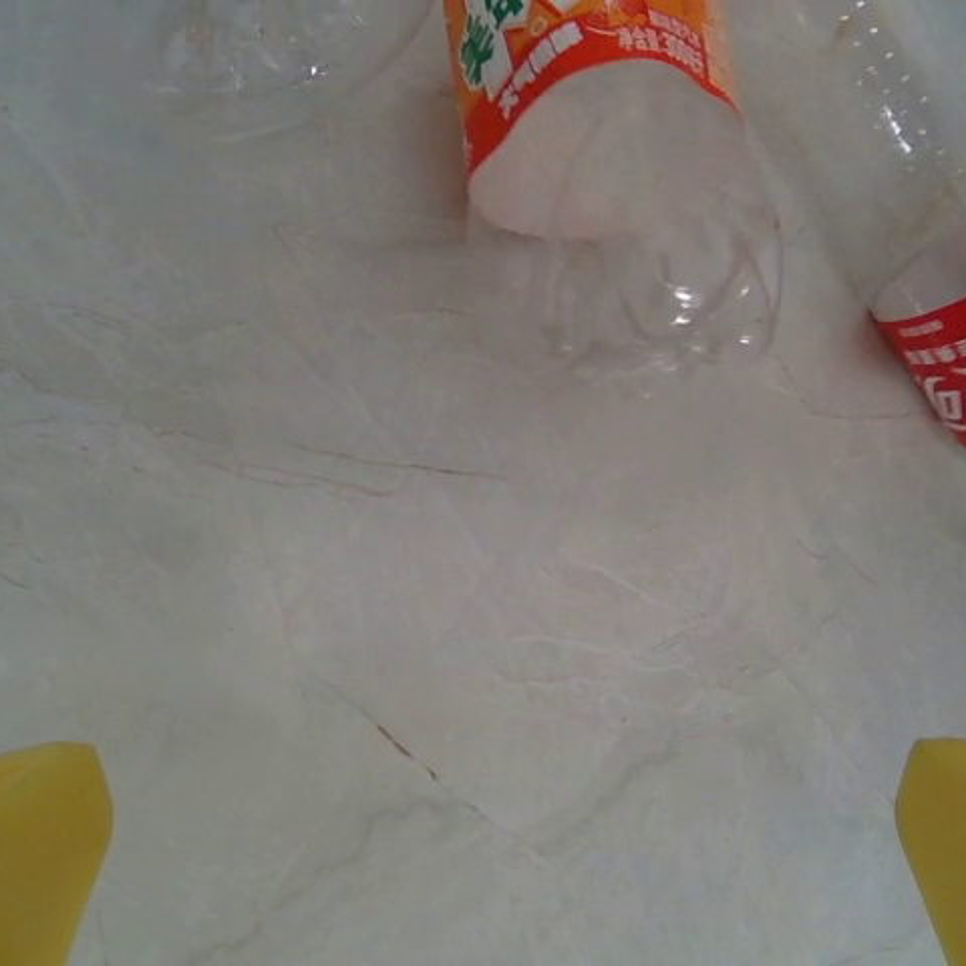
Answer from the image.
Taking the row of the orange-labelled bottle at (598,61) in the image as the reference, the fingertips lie below it.
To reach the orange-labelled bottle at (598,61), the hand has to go right.
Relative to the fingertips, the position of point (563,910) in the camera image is lower.
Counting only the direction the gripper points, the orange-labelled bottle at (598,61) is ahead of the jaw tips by 89 millimetres.
